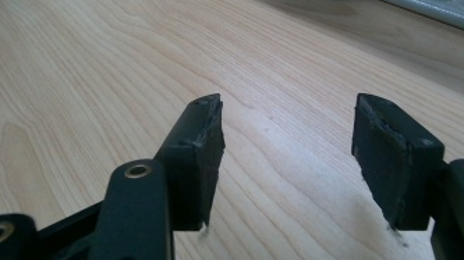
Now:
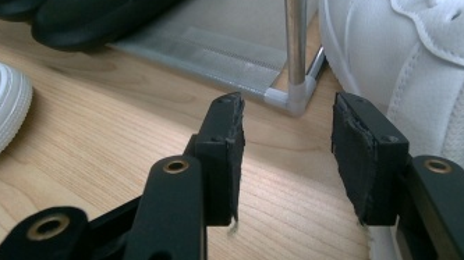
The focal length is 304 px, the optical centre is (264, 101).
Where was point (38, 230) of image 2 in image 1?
on the gripper
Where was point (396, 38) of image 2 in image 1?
out of view
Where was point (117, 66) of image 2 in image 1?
[357, 10]
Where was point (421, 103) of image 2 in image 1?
out of view
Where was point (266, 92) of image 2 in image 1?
out of view
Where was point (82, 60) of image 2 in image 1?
out of view
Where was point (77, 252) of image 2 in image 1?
on the gripper
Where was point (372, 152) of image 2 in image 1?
on the gripper
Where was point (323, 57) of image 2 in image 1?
out of view
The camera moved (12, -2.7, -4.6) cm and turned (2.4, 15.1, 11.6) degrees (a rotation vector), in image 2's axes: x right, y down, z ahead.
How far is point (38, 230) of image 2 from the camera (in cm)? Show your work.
In image 1: it moves with the camera, so can't triangulate
Depth by eye ≈ 5.4 cm
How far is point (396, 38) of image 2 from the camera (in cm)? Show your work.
In image 1: out of view, so can't triangulate
Depth by eye ≈ 12.0 cm
